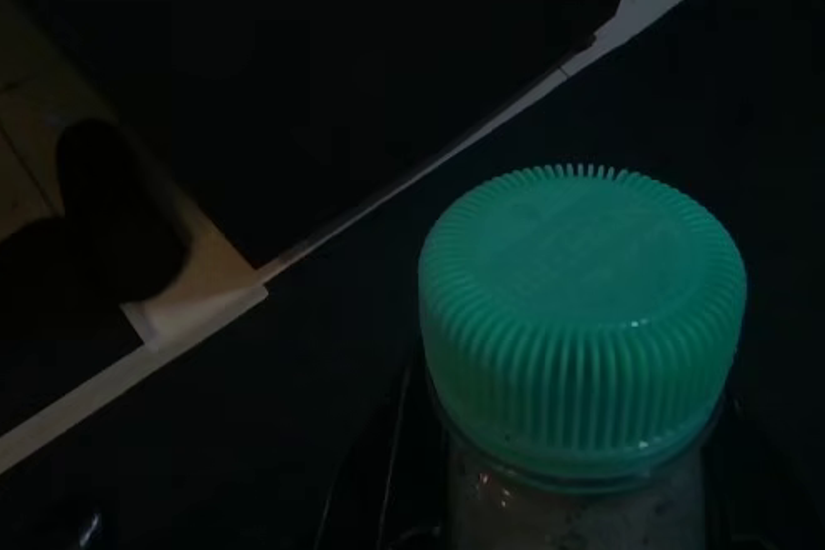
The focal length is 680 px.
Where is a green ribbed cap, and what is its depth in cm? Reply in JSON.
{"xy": [582, 290], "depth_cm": 6.5}
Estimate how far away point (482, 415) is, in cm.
6.4
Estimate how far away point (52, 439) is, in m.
0.517
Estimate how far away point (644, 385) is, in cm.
6.0
